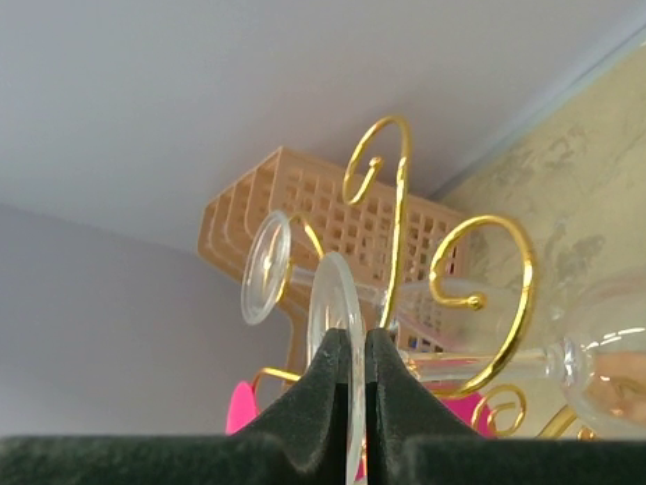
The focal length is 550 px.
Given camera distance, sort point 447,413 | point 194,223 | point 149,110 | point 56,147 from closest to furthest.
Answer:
point 447,413 → point 149,110 → point 56,147 → point 194,223

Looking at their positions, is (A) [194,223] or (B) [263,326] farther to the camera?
(B) [263,326]

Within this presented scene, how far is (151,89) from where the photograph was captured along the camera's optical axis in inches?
26.82

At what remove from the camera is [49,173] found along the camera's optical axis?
2.714 ft

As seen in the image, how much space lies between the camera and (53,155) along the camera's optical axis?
0.792 metres

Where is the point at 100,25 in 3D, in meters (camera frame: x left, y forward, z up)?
(0.231, 0.604, 0.226)

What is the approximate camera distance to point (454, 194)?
30.08 inches

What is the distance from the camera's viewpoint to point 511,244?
63.0cm

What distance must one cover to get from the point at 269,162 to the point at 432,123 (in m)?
0.221

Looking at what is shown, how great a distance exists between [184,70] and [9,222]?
444mm

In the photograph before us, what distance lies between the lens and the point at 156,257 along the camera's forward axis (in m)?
0.986

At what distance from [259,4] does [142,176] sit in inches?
13.89

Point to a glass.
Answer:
(332, 303)

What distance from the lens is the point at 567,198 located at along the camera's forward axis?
57.3 cm

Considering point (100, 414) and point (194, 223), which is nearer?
point (100, 414)

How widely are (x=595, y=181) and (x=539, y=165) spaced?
89 mm

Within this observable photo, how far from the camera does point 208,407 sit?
91.6 cm

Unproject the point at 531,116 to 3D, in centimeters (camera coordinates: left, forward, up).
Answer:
(-25.5, 66.2, 15.4)
